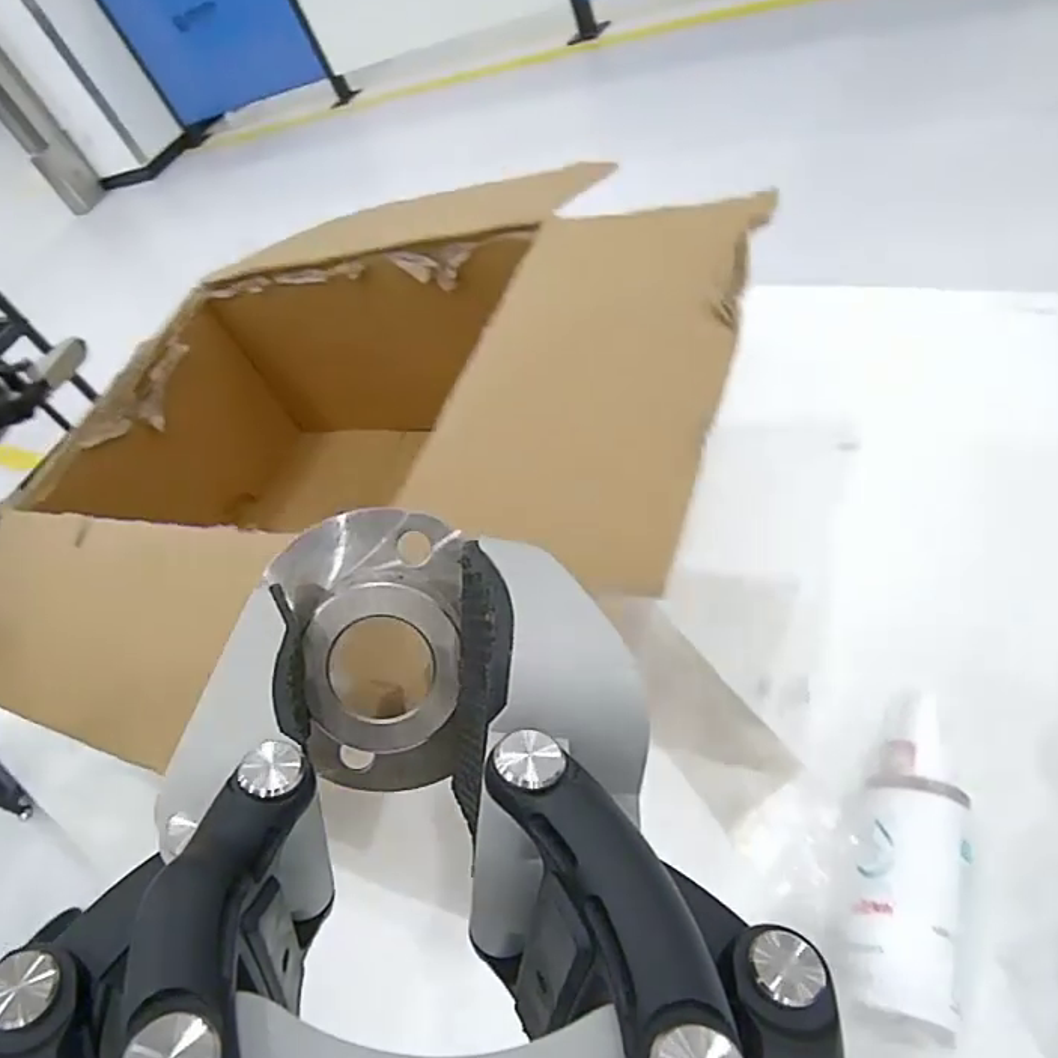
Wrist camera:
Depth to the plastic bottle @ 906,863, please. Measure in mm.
270
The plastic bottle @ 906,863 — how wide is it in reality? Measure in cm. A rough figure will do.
4
